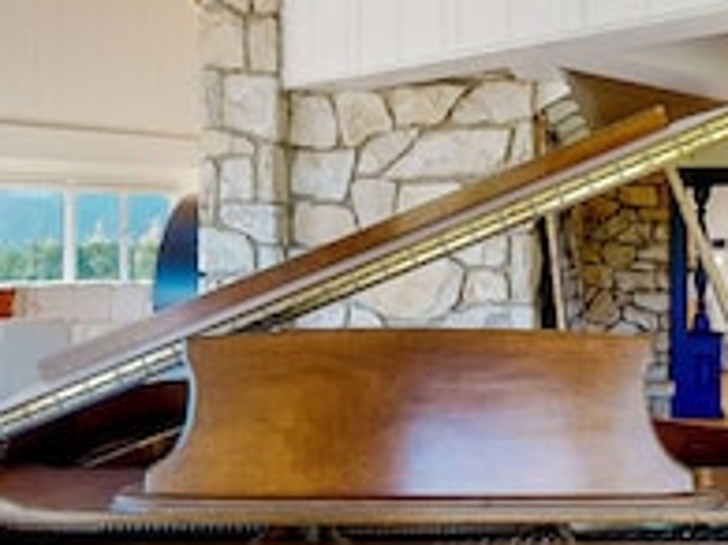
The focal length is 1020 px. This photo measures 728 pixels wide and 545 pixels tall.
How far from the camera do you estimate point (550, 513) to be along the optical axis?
1.46 metres

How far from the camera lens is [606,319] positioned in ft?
29.1

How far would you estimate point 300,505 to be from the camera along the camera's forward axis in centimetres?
151

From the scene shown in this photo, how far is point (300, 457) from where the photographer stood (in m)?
1.56

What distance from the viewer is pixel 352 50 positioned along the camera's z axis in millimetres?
4535

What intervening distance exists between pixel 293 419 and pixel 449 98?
11.3 ft

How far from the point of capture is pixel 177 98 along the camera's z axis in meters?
12.4

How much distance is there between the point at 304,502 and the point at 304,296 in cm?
40

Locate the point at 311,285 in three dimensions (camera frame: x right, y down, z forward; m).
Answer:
(-0.09, 0.02, 1.75)

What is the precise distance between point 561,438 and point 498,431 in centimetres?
10

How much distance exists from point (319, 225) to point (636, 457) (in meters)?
3.61

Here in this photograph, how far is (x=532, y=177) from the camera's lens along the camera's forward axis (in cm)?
184

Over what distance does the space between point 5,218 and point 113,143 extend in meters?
1.48

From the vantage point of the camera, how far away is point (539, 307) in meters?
4.83

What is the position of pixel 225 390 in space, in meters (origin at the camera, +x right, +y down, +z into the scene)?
(-0.21, 0.18, 1.60)

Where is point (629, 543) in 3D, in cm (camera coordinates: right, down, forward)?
(39, 39, 147)

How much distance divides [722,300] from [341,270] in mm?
789

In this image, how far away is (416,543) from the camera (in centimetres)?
153
